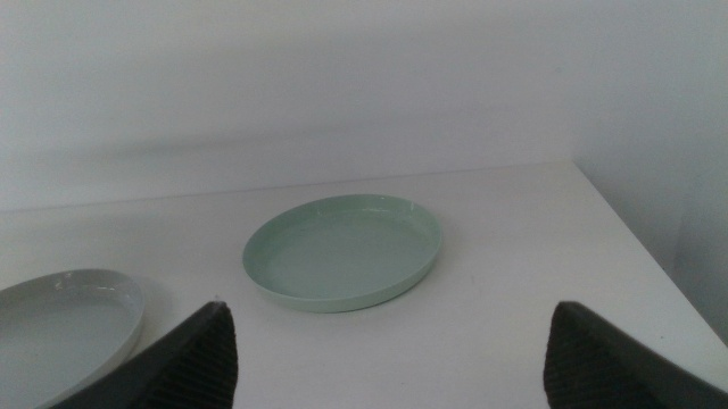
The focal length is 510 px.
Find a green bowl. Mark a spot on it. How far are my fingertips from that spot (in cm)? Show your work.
Where the fingertips would meet: at (388, 345), depth ≈ 11.9 cm
Green bowl: at (342, 252), depth ≈ 48.4 cm
Ahead = object depth - fingertip depth = 48.4 - 11.9 = 36.5 cm
Right of the fingertips ≈ -2.0 cm
Down from the fingertips ≈ 1.1 cm
Distance = sqrt(ahead^2 + right^2 + down^2) = sqrt(36.5^2 + (-2.0)^2 + 1.1^2) = 36.6 cm
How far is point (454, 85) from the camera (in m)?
0.584
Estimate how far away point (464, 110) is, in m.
0.597
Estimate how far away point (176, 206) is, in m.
0.633
